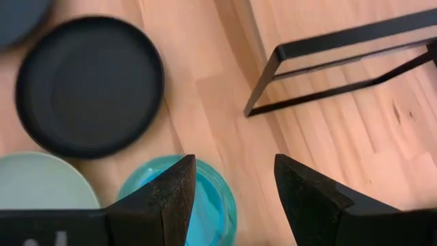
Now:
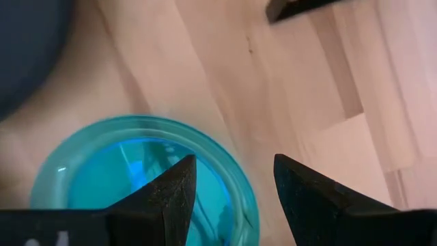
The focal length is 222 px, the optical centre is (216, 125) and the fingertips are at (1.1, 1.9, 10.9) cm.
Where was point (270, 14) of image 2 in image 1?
[245, 113]
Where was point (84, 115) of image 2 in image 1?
[151, 153]
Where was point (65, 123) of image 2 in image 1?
[141, 157]
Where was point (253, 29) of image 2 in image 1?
[238, 119]
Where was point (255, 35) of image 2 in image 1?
[239, 122]
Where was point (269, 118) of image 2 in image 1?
[244, 163]
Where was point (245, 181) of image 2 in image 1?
[231, 195]
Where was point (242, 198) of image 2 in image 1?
[228, 205]
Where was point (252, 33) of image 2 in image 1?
[237, 121]
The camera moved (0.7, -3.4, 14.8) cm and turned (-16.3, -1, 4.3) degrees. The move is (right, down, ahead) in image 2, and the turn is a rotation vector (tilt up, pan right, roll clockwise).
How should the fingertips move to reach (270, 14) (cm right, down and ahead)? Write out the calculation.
Match in image 1: (245, 113)
Lens distortion: small
Corrected for the turn = (245, 113) rotated by (16.3, 1, -4.3) degrees = (247, 44)
Shift in y = 44 − 14 = 30 px
Pixels from centre = 44 − 125 = -81 px
Depth = (focal length × move down − pixels from centre × move ahead) / shift = (222 × (-3.4) − (-81) × 14.8) / 30 = (-754.8 − (-1198.8)) / 30 = 444 / 30 = 14.8 cm
Right of the camera = (x − centre x) × depth / focal length = (270 − 216) × 14.8 / 222 = 3.6 cm
Down from the camera = (y − centre y) × depth / focal length = (14 − 125) × 14.8 / 222 = -7.4 cm
From the fingertips = (right, down, depth) − fingertips = (3.6, -7.4, 14.8) − (1.1, 1.9, 10.9) = (2.5, -9.3, 3.9) cm
Is that point where the fingertips would close? no
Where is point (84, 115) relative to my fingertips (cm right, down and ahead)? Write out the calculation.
Match in image 1: (151, 153)
Lens distortion: small
Corrected for the turn = (151, 153) rotated by (16.3, 1, -4.3) degrees = (155, 94)
Shift in x = 155 − 84 = 71 px
Pixels from centre = 155 − 216 = -61 px
Depth = (focal length × move right − pixels from centre × move ahead) / shift = (222 × 0.7 − (-61) × 14.8) / 71 = (155.4 − (-902.8)) / 71 = 1058.2 / 71 = 14.9 cm
Right of the camera ≈ -9.0 cm
Down from the camera ≈ -0.6 cm
From the fingertips = (right, down, depth) − fingertips = (-9.0, -0.6, 14.9) − (1.1, 1.9, 10.9) = (-10.1, -2.5, 4.0) cm
Is that point where the fingertips would close? no
